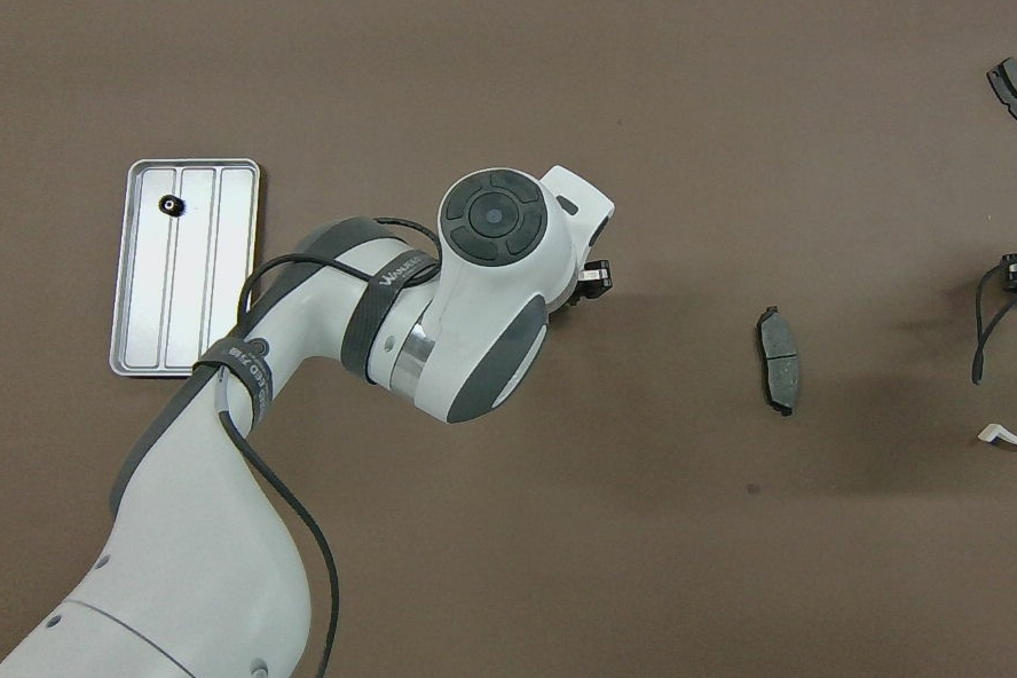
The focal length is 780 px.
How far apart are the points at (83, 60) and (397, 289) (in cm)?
65.4
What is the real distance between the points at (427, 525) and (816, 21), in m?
0.72
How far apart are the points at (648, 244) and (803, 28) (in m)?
0.32
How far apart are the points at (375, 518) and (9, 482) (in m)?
0.39
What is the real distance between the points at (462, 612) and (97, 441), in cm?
43.2
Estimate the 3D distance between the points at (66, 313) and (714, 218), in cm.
72.2
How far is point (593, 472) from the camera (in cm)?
85.3
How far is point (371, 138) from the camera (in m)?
0.90
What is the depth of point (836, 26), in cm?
92.4
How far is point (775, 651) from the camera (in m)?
0.82
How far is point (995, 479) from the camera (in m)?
0.85
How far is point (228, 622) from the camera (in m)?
0.37
